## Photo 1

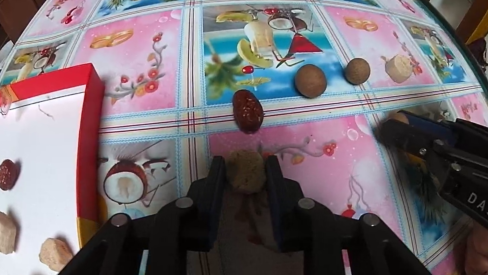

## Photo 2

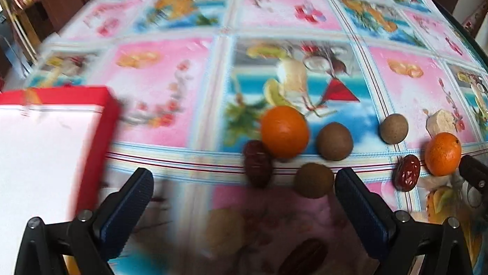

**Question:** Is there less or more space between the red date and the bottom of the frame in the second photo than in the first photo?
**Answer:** Less

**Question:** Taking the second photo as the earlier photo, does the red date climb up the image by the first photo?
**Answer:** Yes

